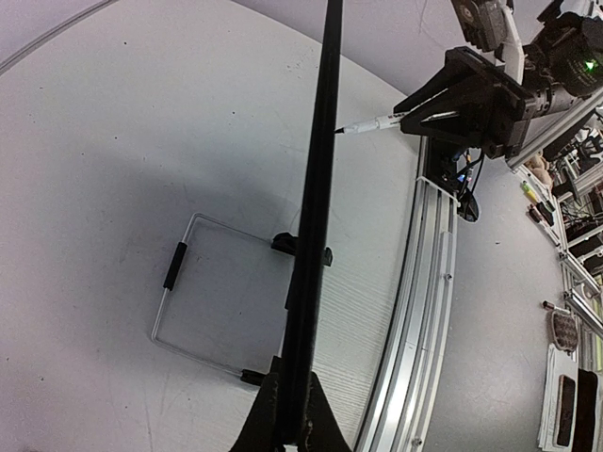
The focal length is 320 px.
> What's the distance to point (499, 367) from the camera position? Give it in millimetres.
414
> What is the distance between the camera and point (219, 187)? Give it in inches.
15.3
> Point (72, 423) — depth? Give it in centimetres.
21.2
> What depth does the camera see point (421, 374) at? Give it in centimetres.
35.7
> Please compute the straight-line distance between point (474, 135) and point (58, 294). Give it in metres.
0.424
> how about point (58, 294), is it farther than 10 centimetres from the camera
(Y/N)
Y.
